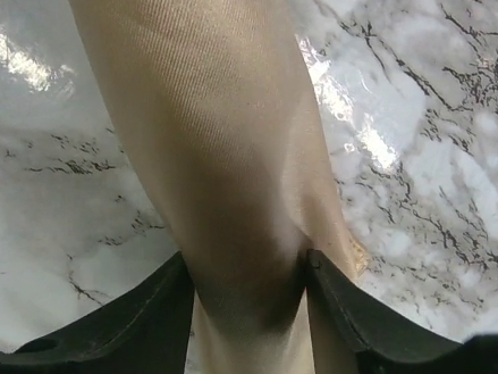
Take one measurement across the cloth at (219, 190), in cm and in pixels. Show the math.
Physical size ≈ 5.4 cm
Edge pixels: (158, 210), (326, 156)
Apparent size = sqrt((326 - 158)^2 + (210 - 156)^2) = 176 px
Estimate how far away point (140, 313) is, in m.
0.095
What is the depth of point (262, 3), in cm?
10.7
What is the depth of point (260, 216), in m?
0.121
